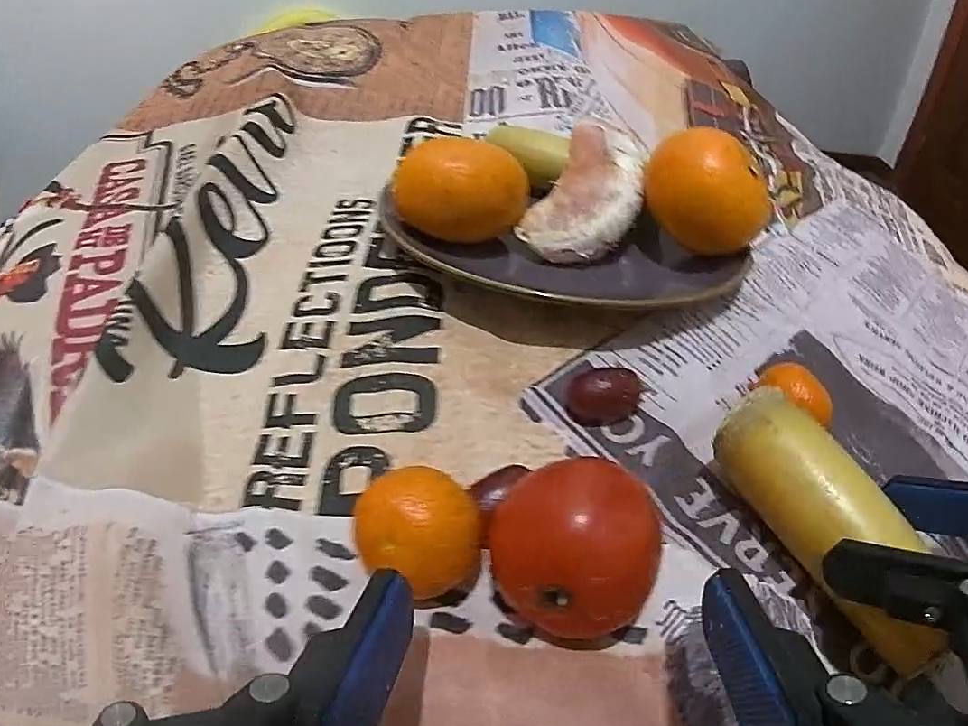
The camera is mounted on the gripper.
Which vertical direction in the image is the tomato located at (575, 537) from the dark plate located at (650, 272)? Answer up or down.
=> down
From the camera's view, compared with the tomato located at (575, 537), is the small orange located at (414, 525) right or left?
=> left
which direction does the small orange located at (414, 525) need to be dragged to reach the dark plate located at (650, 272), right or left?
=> right
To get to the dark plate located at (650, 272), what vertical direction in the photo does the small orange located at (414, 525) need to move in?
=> up
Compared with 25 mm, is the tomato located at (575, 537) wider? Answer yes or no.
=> yes
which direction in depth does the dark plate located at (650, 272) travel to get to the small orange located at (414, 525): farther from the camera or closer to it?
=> closer
